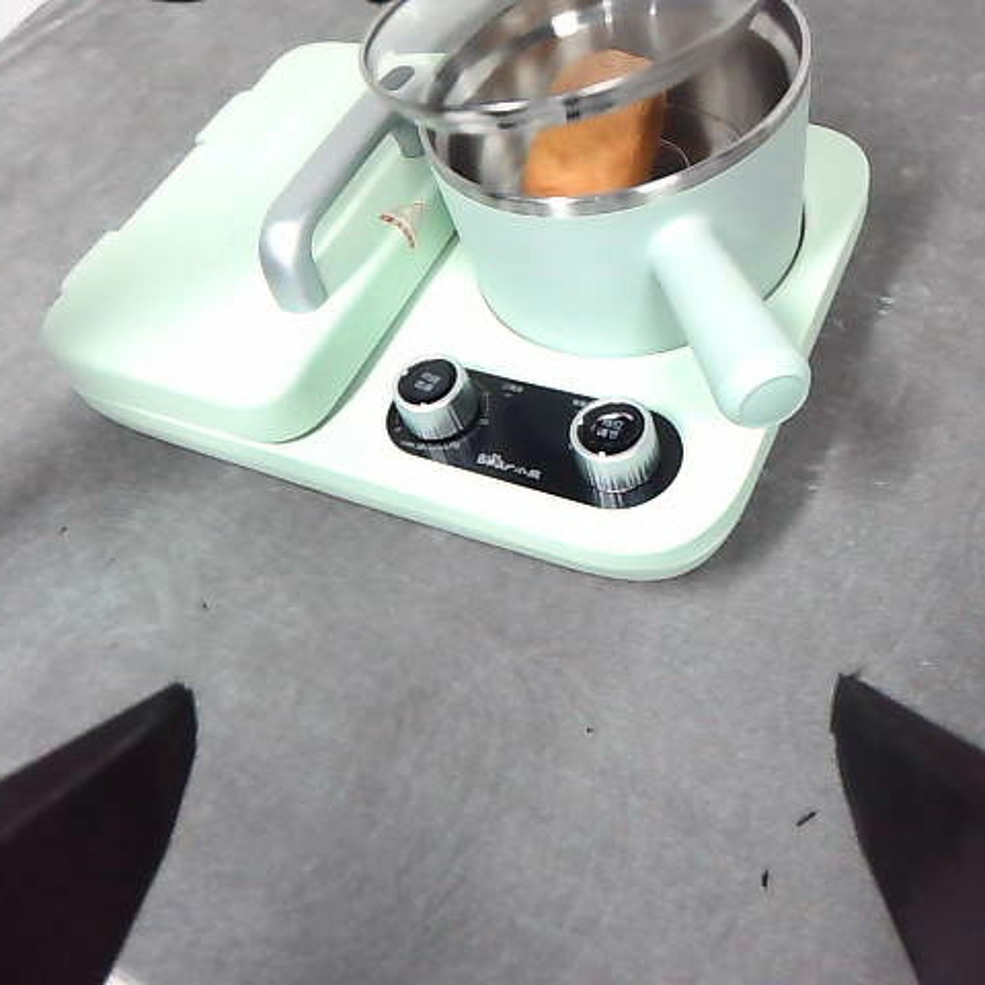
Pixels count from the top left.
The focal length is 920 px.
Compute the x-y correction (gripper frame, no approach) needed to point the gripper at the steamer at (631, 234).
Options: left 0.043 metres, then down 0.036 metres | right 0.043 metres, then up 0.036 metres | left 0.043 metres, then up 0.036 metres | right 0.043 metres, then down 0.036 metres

right 0.043 metres, then up 0.036 metres

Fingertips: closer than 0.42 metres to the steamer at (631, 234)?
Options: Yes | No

Yes

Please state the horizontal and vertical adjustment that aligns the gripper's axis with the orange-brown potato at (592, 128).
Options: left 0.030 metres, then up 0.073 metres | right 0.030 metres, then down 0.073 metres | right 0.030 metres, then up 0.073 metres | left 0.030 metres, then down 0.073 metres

right 0.030 metres, then up 0.073 metres

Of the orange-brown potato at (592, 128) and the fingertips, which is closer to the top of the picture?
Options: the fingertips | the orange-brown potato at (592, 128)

the orange-brown potato at (592, 128)

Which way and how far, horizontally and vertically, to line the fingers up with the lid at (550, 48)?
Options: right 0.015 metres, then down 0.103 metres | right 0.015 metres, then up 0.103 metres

right 0.015 metres, then up 0.103 metres

